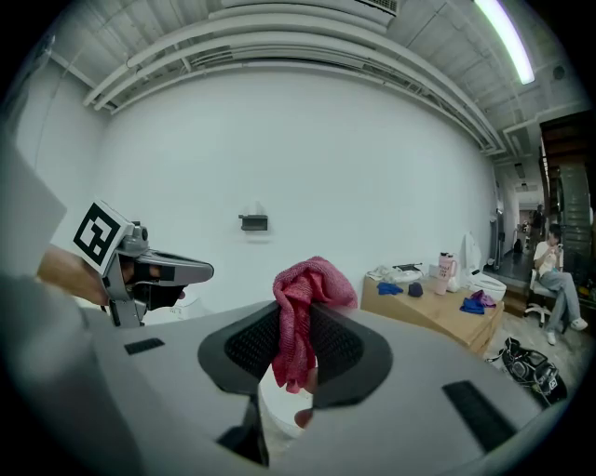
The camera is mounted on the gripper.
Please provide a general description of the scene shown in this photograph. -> The photograph shows a wide-angle view of an indoor room with white walls and exposed pipes along the ceiling. In the foreground, a gripper with dark jaws holds a piece of fabric, while a second device bearing a black-and-white square marker is visible on the left. On the right, there is a wooden table with assorted items, and a person is seated on a chair beyond it.
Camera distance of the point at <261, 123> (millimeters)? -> 835 mm.
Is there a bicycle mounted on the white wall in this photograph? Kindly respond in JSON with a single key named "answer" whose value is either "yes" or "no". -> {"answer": "no"}
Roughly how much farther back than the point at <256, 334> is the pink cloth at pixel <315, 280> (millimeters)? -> 22 mm.
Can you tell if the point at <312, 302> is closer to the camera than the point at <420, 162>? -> Yes.
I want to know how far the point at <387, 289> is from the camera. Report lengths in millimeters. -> 742 mm.
